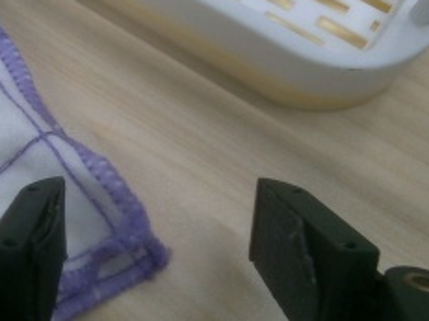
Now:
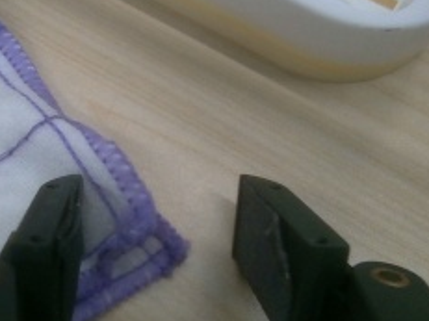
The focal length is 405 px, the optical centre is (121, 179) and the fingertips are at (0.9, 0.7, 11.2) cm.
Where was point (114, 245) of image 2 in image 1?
[110, 248]
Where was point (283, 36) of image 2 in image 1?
[263, 69]
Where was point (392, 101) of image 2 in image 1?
[361, 130]
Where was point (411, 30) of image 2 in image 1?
[372, 71]
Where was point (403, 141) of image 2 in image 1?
[368, 166]
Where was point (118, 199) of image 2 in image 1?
[113, 211]
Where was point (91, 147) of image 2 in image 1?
[85, 164]
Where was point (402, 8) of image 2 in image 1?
[369, 49]
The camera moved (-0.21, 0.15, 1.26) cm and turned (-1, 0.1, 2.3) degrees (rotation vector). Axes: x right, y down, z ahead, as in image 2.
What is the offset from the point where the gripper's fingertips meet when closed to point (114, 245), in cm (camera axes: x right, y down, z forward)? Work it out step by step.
Same point in image 1: (110, 248)
Lens distortion: small
Corrected for the turn = (110, 248) rotated by (1, -0.1, -2.3) degrees = (112, 241)
Parallax in y = 241 − 245 = -4 px, too small to triangulate
Depth by eye ≈ 10.9 cm
Right of the camera = (x − centre x) × depth / focal length = (114 − 121) × 10.9 / 405 = -0.2 cm
Down from the camera = (y − centre y) × depth / focal length = (245 − 179) × 10.9 / 405 = 1.8 cm
Offset = (right, down, depth) − fingertips = (-0.2, 1.8, 10.9) − (0.9, 0.7, 11.2) = (-1.1, 1.1, -0.3) cm
Between the fingers? yes
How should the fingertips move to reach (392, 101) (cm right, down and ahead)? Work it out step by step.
Same point in image 1: (361, 130)
Lens distortion: small
Corrected for the turn = (361, 130) rotated by (1, -0.1, -2.3) degrees = (358, 113)
Parallax in x = 358 − 392 = -34 px
Pixels from centre = 358 − 121 = 237 px
Depth = (focal length × move right − pixels from centre × move ahead) / parallax = (405 × (-0.21) − 237 × 1.26) / (-34) = (-85.05 − 298.62) / (-34) = -383.67 / (-34) = 11.3 cm
Right of the camera = (x − centre x) × depth / focal length = (392 − 121) × 11.3 / 405 = 7.6 cm
Down from the camera = (y − centre y) × depth / focal length = (101 − 179) × 11.3 / 405 = -2.2 cm
Offset = (right, down, depth) − fingertips = (7.6, -2.2, 11.3) − (0.9, 0.7, 11.2) = (6.7, -2.9, 0.1) cm
Between the fingers? no
